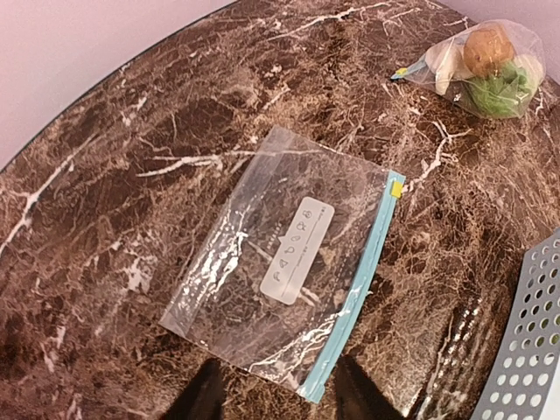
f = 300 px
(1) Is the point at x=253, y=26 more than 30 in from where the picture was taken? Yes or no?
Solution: no
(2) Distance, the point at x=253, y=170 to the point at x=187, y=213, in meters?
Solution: 0.068 m
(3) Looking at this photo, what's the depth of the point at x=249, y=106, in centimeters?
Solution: 29.3 cm
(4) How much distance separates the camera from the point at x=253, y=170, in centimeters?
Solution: 26.0 cm
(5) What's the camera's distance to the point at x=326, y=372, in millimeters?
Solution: 190 mm
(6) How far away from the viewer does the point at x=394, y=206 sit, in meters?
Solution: 0.242 m
